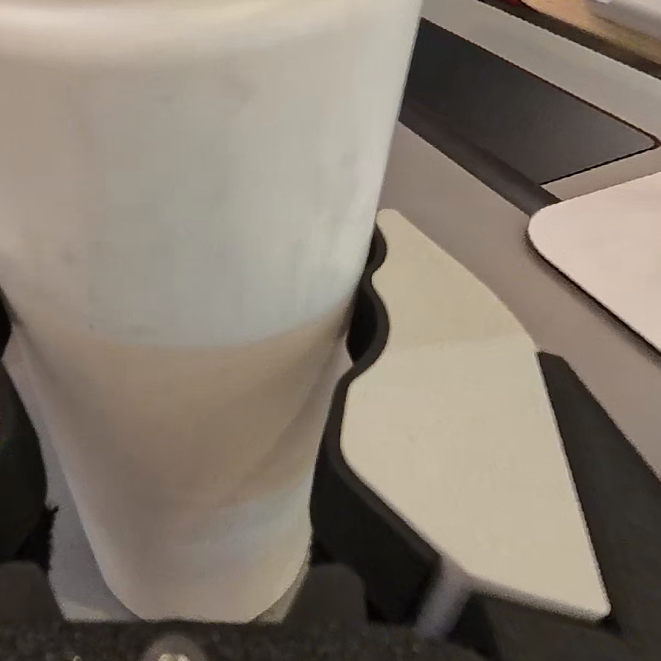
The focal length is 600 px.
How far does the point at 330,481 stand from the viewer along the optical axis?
0.077m

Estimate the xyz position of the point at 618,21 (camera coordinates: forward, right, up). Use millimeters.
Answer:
(213, 89, 102)

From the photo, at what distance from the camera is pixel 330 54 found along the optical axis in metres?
0.062

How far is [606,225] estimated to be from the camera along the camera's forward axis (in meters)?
0.336

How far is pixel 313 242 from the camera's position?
0.273 feet

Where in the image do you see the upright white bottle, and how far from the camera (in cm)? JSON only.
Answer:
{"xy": [165, 184], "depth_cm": 6.5}

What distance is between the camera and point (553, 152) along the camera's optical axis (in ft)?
1.260

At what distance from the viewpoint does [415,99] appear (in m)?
0.417

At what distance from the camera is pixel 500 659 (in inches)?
2.51

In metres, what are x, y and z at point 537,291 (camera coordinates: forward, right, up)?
(0.305, 0.087, 0.021)

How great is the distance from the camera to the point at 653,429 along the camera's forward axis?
0.262 metres
